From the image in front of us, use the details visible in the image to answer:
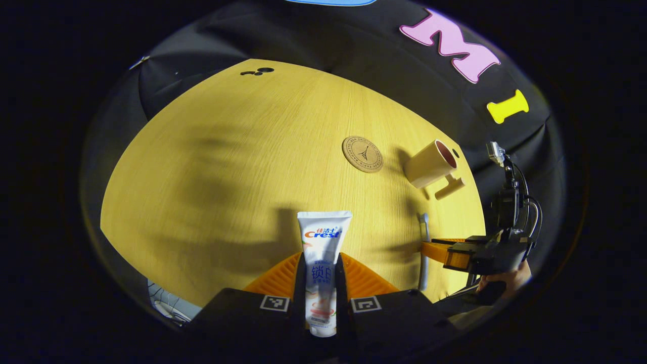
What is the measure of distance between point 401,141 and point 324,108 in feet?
0.75

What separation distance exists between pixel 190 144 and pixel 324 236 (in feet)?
0.84

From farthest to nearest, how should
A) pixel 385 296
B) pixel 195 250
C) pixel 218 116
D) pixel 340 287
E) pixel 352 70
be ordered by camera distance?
pixel 352 70 > pixel 218 116 > pixel 195 250 > pixel 340 287 > pixel 385 296

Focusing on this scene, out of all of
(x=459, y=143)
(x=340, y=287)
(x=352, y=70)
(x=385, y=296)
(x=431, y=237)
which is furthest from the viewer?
(x=459, y=143)

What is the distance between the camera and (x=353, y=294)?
2.93 inches

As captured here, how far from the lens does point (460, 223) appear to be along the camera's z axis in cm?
35.3

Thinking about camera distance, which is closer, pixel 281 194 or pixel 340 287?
pixel 340 287

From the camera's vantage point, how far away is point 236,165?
0.671ft

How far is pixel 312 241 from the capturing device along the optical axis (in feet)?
0.40

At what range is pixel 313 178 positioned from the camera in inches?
9.45

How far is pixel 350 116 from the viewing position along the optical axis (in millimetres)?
357

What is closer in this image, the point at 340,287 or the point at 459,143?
the point at 340,287

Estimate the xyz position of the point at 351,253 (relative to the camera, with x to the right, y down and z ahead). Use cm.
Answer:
(3.8, 10.6, 20.6)

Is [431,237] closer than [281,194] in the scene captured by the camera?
No

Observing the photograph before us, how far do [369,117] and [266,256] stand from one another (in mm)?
428

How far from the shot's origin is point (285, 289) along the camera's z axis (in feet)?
0.26

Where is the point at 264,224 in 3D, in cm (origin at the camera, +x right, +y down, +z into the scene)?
(-7.3, 5.3, 18.5)

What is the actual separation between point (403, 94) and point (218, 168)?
0.65 m

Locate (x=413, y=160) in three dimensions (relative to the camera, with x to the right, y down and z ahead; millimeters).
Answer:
(197, -67, 315)

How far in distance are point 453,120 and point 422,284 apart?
72.6 cm

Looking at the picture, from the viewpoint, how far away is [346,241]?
212 mm

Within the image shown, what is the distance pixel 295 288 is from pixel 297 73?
0.58m

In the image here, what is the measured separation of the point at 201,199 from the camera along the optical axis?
0.17 metres
